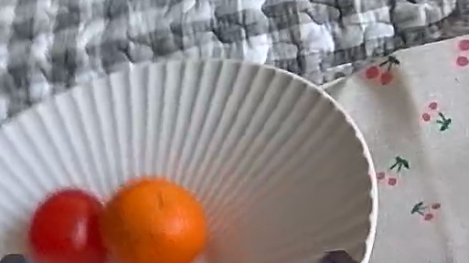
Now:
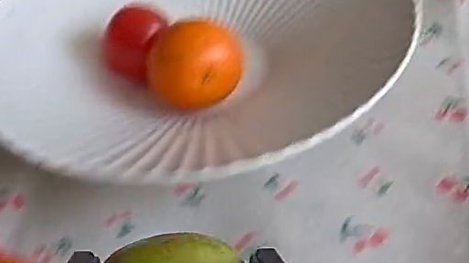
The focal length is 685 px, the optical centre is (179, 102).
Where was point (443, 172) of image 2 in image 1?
out of view
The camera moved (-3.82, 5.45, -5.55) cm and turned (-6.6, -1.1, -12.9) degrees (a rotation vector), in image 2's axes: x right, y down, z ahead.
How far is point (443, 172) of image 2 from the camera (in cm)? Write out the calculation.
In image 1: out of view, so can't triangulate
Estimated depth ≈ 26.9 cm
